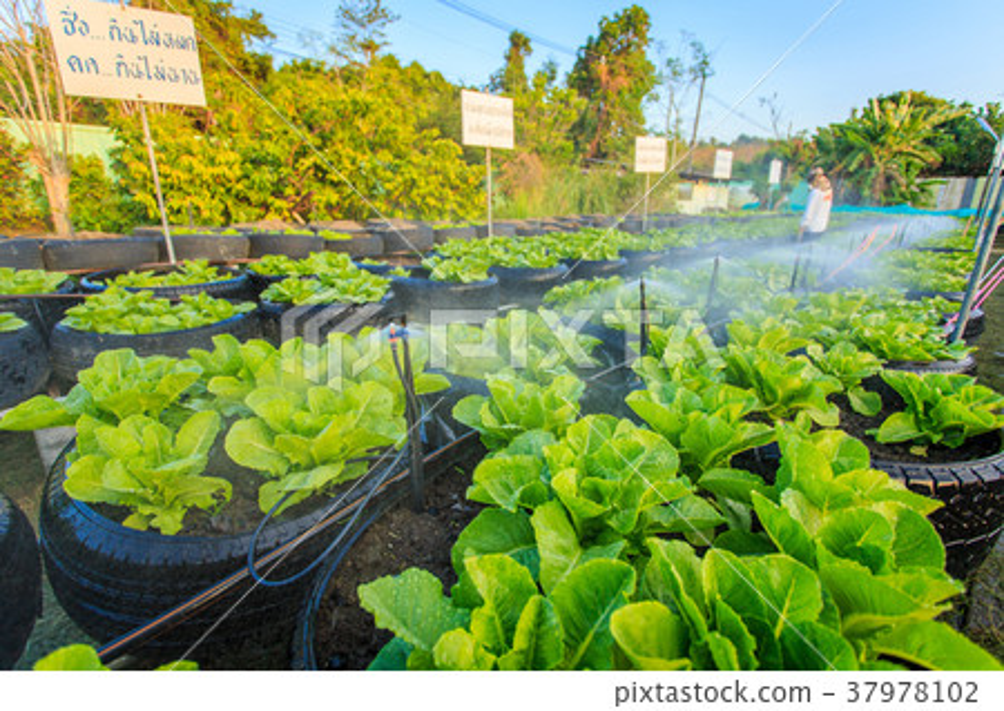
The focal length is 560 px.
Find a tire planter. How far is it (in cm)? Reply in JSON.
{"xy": [166, 573], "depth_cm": 117.4}
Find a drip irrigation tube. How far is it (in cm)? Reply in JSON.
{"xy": [242, 573], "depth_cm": 109.4}
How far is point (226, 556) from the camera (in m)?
1.198
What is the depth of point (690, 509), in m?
1.151
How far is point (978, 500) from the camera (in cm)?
142.9
